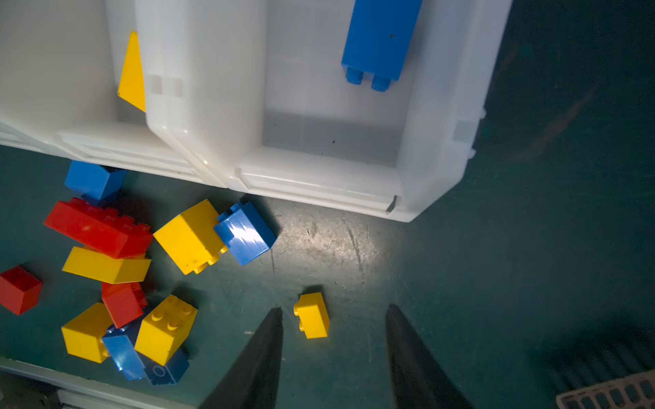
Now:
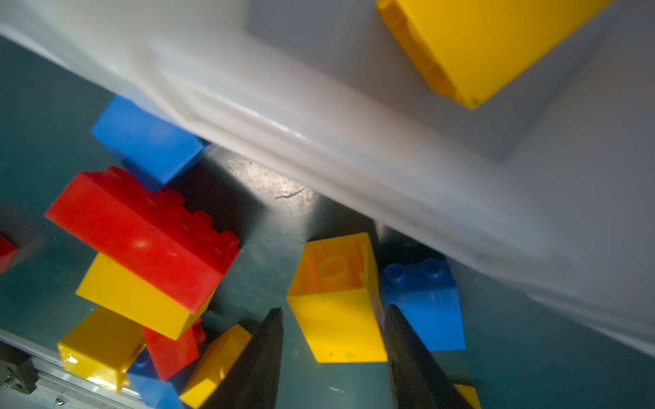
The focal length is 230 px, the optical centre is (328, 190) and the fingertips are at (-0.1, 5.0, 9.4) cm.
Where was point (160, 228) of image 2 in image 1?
[95, 218]
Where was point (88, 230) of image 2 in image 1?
[63, 227]
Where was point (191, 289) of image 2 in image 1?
[112, 245]
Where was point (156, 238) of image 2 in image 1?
[93, 223]
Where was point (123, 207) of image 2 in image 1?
[77, 211]
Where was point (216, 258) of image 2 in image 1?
[126, 229]
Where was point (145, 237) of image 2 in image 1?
[88, 224]
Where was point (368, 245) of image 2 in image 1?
[203, 203]
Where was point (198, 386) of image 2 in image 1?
[141, 329]
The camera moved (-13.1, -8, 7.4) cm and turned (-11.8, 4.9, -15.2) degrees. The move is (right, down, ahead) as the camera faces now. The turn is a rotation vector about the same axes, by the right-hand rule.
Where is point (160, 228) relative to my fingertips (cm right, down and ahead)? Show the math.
Match in image 1: (95, 218)
Lens distortion: small
With the camera's turn undone = (95, 218) rotated by (11.8, -4.9, 15.2) degrees = (52, 98)
Parallax in y = 98 - 228 = -130 px
Pixels from centre = 98 - 190 = -92 px
Depth = (focal length * move down - pixels from centre * move ahead) / parallax = (230 * (-8) - (-92) * 7.4) / (-130) = (-1840 - (-680.8)) / (-130) = -1159.2 / (-130) = 8.9 cm
Right of the camera = (x - centre x) * depth / focal length = (160 - 328) * 8.9 / 230 = -6.5 cm
Down from the camera = (y - centre y) * depth / focal length = (228 - 190) * 8.9 / 230 = 1.5 cm
From the fingertips = (right, down, depth) - fingertips = (-6.5, 1.5, 8.9) - (-0.1, 5.0, 9.4) = (-6.4, -3.5, -0.5) cm
Would closing now pinch that exact spot? no
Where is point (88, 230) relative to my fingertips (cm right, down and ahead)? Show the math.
Match in image 1: (63, 227)
Lens distortion: small
With the camera's turn undone = (63, 227) rotated by (11.8, -4.9, 15.2) degrees = (12, 98)
Parallax in y = 98 - 230 = -132 px
Pixels from centre = 98 - 190 = -92 px
Depth = (focal length * move down - pixels from centre * move ahead) / parallax = (230 * (-8) - (-92) * 7.4) / (-132) = (-1840 - (-680.8)) / (-132) = -1159.2 / (-132) = 8.8 cm
Right of the camera = (x - centre x) * depth / focal length = (88 - 328) * 8.8 / 230 = -9.2 cm
Down from the camera = (y - centre y) * depth / focal length = (230 - 190) * 8.8 / 230 = 1.5 cm
From the fingertips = (right, down, depth) - fingertips = (-9.2, 1.5, 8.8) - (-0.1, 5.0, 9.4) = (-9.1, -3.5, -0.6) cm
Would closing now pinch that exact spot? no
